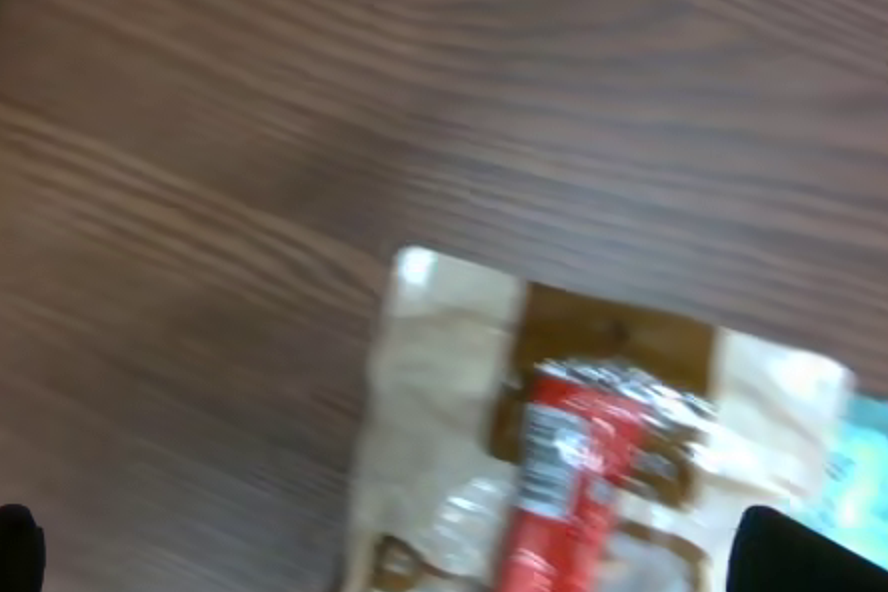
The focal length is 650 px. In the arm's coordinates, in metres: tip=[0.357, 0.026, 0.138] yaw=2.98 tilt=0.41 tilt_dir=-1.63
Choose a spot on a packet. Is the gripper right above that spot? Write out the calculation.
Packet: at (479, 323)
Where the gripper would land: (390, 386)
Offset right in the picture ≈ 0.032 m
Offset up in the picture ≈ 0.023 m
Picture right, in the arm's axes = (cos(yaw), sin(yaw)) = (cos(2.98), sin(2.98)) = (-0.987, 0.161)
Picture up, in the arm's axes = (-sin(yaw), cos(yaw)) = (-0.161, -0.987)
Move = offset right × picture right + offset up × picture up = 0.032 × (-0.987, 0.161) + 0.023 × (-0.161, -0.987) = (-0.035, -0.018) m
Goal = tip + move = (0.357, 0.026) + (-0.035, -0.018) = (0.322, 0.008) m
Distance to move = √((-0.035)² + (-0.018)²) = 0.039 m
Lined up (within 0.02 m)? 0.039 ≥ 0.02, so no
